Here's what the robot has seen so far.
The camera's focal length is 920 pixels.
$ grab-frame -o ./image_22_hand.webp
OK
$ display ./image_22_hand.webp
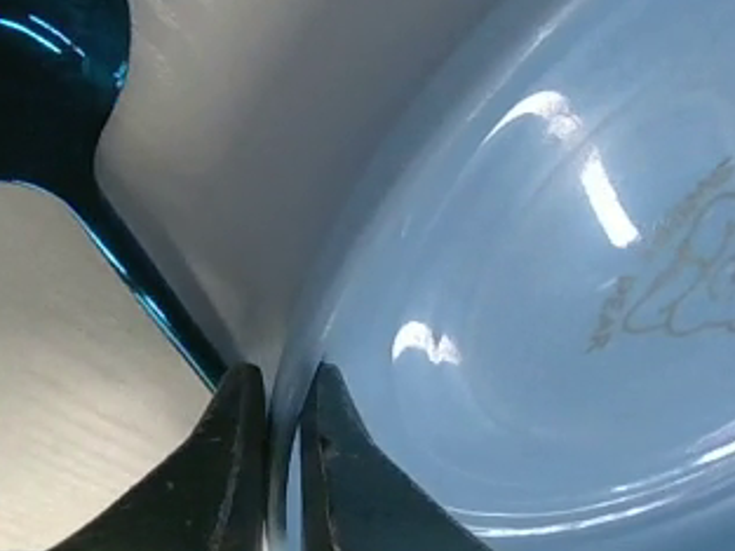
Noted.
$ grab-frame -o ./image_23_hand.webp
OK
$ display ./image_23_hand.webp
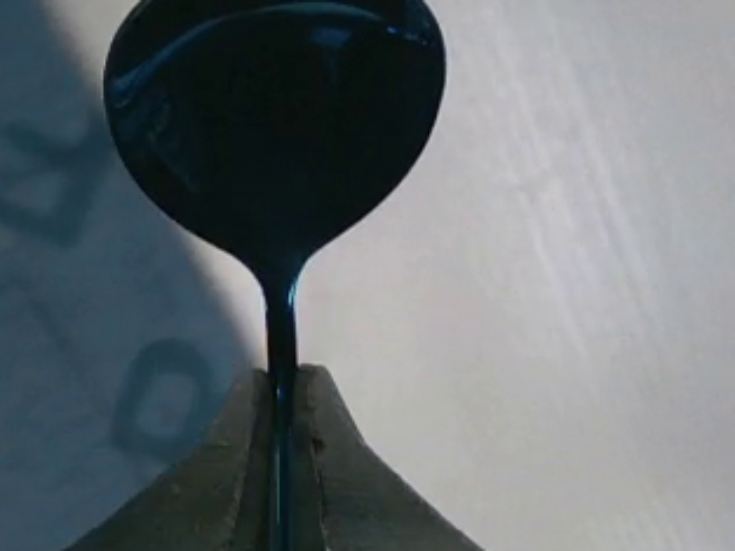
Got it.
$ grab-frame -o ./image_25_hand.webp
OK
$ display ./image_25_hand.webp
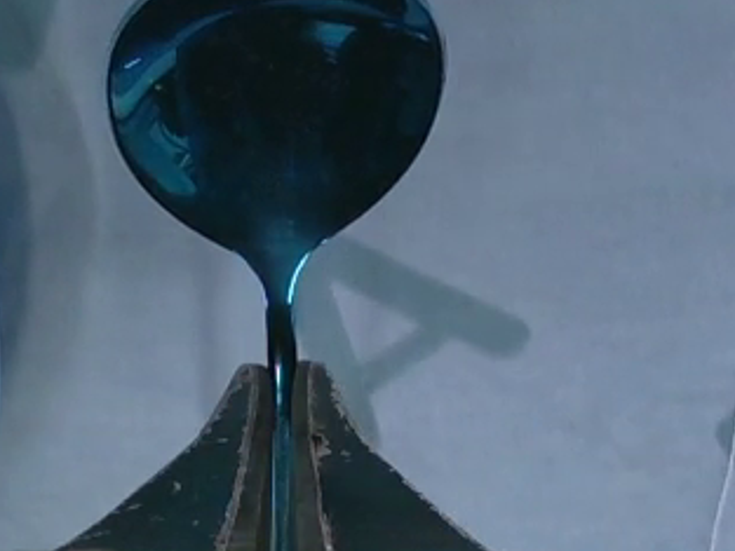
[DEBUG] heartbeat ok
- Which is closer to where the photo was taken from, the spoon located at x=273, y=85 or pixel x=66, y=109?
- The spoon located at x=273, y=85.
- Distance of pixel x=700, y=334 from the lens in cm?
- ~21.8 cm.
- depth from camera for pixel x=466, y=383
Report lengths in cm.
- ~21.2 cm.
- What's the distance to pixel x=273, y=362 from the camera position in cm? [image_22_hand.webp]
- ~16.0 cm.
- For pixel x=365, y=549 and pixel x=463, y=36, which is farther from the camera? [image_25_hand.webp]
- Pixel x=463, y=36.
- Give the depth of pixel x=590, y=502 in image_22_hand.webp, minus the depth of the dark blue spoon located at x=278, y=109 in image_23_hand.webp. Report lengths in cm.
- 9.2 cm.
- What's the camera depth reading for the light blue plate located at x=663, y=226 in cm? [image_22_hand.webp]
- ~16.3 cm.
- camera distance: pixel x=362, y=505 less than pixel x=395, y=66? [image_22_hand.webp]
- Yes.
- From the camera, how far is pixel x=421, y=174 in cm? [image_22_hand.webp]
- ~13.8 cm.
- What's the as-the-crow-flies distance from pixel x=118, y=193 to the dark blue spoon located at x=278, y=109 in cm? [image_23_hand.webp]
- ~16.1 cm.
